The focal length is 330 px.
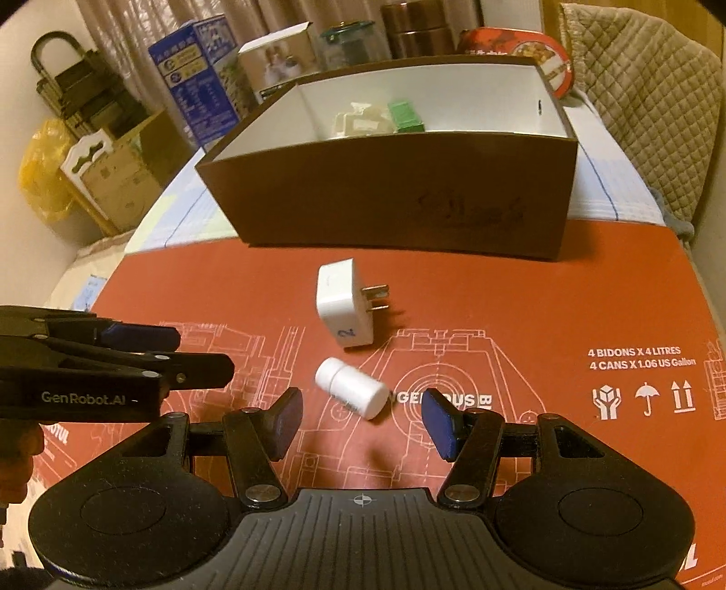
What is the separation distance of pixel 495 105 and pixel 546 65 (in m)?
0.173

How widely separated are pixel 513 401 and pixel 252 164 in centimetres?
28.6

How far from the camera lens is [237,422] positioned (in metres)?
0.086

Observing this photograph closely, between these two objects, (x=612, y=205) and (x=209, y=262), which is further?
(x=209, y=262)

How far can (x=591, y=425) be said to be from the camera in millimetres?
182

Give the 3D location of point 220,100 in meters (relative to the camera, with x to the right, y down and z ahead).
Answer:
(-0.245, -0.369, 0.463)

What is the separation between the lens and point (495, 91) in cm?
34.7

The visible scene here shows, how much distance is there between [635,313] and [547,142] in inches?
6.18

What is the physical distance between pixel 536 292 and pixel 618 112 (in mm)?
538

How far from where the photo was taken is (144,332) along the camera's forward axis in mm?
187

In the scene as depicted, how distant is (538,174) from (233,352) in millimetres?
295

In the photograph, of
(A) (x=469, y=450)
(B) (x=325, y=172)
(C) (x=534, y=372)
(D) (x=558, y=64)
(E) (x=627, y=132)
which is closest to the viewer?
(A) (x=469, y=450)

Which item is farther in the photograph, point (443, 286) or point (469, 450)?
point (443, 286)

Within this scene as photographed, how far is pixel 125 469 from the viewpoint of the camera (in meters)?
0.054

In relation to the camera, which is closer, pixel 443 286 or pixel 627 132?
pixel 443 286

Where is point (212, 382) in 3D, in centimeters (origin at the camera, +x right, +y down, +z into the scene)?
(-7.9, 3.6, 16.5)

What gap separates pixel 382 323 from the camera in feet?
0.906

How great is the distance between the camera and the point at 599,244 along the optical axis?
10.31 inches

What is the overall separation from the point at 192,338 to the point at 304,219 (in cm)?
16.9

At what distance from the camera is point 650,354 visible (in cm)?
19.1

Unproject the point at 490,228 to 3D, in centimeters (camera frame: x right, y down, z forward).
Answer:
(10.6, -7.1, 26.1)

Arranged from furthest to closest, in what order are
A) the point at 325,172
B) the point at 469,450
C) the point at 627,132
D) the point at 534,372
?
the point at 627,132, the point at 325,172, the point at 534,372, the point at 469,450

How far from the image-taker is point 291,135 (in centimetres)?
43.4
